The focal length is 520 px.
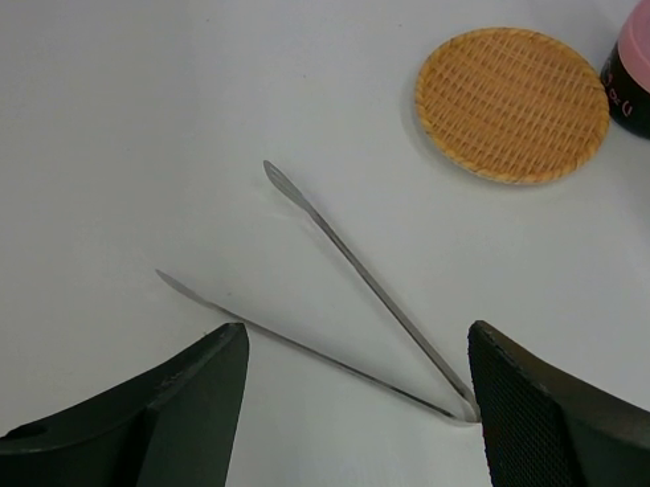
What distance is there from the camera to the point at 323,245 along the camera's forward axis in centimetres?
44.1

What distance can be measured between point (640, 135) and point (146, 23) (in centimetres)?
50.6

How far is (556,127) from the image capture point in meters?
0.468

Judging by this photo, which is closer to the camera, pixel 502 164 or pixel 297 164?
pixel 502 164

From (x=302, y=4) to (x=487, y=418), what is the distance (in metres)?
0.533

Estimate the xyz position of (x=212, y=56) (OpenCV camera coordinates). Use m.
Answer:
(-0.113, -0.189, 0.536)

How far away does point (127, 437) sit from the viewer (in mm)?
75

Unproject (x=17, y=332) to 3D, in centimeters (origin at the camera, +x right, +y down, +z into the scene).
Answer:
(-24.6, 7.2, 42.1)

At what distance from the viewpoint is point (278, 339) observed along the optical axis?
0.408 meters

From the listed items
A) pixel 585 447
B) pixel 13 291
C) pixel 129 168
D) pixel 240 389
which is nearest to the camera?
pixel 585 447

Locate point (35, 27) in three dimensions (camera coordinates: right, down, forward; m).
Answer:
(-0.304, -0.227, 0.565)

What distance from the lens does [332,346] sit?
1.327 feet

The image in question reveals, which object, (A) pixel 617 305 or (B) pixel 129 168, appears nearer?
(A) pixel 617 305

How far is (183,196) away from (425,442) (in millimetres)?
291

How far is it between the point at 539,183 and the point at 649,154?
0.112 m

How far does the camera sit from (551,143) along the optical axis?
459 mm

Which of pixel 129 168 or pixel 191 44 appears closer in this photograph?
pixel 129 168

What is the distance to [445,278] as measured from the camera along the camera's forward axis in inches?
16.66

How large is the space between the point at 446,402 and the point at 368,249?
0.140m

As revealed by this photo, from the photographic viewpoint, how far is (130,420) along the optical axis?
0.079 meters

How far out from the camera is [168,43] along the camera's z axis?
0.547 metres

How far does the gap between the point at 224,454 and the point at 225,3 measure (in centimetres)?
54.6

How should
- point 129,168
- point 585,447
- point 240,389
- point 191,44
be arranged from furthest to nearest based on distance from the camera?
point 191,44 > point 129,168 > point 240,389 > point 585,447
